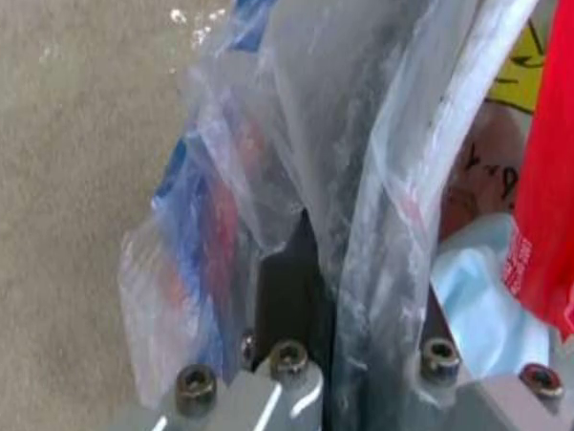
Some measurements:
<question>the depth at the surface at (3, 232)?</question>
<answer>It's roughly 0.382 metres from the lens.</answer>
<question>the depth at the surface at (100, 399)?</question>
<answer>It's roughly 0.397 metres from the lens.</answer>
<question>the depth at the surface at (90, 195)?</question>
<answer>It's roughly 0.404 metres from the lens.</answer>
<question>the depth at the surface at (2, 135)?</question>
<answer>It's roughly 0.386 metres from the lens.</answer>
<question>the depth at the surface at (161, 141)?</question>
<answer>It's roughly 0.426 metres from the lens.</answer>
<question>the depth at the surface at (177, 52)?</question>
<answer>It's roughly 0.434 metres from the lens.</answer>
